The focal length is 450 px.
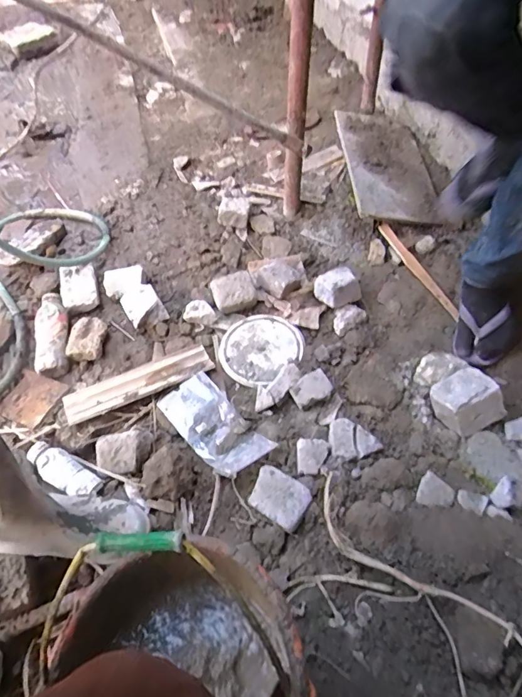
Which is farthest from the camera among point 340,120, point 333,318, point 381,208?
point 340,120

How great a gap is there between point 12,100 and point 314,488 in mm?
1882

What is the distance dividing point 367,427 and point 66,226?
0.94m

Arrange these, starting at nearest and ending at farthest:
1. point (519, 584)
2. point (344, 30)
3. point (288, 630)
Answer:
point (288, 630) < point (519, 584) < point (344, 30)

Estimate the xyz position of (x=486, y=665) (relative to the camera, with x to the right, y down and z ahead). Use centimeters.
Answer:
(28.9, 40.5, 57.2)

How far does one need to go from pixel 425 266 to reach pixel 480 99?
17.49 inches

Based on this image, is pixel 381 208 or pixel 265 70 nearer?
pixel 381 208

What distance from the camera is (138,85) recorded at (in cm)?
180.8

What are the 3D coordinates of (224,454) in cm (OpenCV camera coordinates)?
(-6.4, 18.7, 78.4)

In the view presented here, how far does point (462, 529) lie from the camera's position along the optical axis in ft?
2.28

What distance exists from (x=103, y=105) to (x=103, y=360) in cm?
121.4

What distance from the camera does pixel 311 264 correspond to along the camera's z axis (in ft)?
3.61

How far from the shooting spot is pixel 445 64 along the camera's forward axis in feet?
1.67

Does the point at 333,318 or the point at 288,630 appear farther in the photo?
the point at 333,318

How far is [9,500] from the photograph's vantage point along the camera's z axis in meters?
0.59

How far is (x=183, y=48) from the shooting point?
187.8 cm

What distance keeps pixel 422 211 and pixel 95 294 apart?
80.7cm

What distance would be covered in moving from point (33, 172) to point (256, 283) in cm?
88.6

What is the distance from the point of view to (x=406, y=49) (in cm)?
52.4

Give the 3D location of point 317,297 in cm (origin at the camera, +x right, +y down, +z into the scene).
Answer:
(12.8, -11.5, 100.6)

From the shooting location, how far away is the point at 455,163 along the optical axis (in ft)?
3.75

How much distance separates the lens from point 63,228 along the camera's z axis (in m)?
1.19

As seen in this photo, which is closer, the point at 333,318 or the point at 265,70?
the point at 333,318
